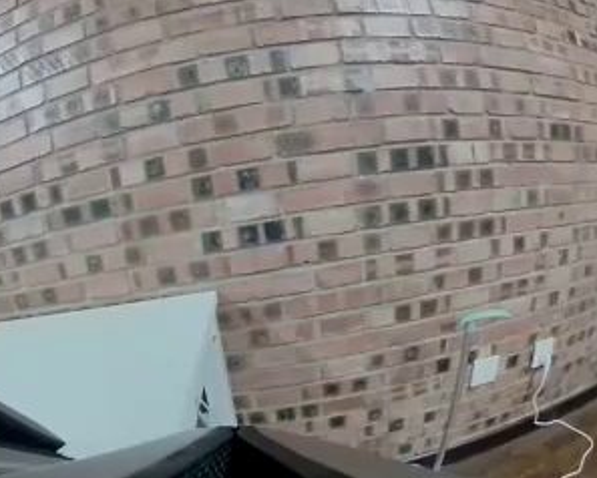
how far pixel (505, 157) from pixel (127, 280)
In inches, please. About 38.5 in, straight-line.
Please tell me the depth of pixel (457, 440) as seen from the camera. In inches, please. 33.8 in, roughly.
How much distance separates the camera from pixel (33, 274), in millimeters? I'd estimate 568 mm.
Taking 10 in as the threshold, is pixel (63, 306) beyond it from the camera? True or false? true
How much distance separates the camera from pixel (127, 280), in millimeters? 615 mm from the camera.
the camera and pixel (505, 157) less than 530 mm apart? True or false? false
